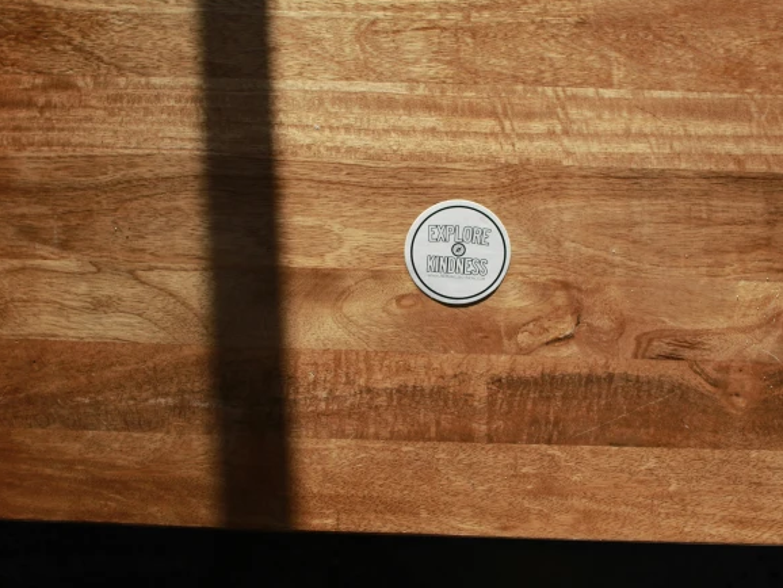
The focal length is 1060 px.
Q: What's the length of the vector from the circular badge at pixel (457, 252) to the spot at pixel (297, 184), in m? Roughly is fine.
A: 0.12 m
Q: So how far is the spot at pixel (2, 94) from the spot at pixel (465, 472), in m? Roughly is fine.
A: 0.41 m
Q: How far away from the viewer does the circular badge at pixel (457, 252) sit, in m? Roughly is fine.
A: 0.71 m
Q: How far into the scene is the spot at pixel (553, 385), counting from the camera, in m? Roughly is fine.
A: 0.71 m
